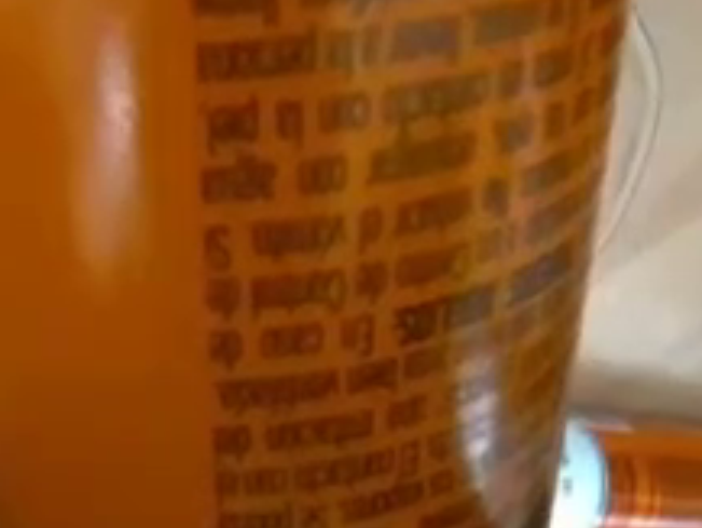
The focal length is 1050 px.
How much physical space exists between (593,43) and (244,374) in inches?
1.13

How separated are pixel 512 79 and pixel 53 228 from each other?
0.087ft

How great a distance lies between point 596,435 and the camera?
0.34 meters

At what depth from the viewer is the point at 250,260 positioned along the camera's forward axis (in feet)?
0.19

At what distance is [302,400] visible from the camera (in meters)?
0.06

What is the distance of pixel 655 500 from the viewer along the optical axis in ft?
1.16

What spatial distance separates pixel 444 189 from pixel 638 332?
0.35 metres

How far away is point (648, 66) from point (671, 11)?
0.62 inches

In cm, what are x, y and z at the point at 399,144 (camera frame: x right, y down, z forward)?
(0.2, -0.6, 5.9)

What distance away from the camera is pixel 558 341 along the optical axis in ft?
0.25

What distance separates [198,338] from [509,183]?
0.066ft

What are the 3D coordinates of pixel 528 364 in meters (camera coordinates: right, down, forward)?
(0.011, 0.007, 0.071)

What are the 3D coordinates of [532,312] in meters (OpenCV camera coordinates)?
(0.011, 0.003, 0.070)

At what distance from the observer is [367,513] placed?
6.5 centimetres

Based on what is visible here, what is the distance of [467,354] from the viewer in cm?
6.5

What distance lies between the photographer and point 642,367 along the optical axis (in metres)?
0.40

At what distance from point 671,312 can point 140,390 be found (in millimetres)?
361

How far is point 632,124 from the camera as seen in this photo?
34.9cm
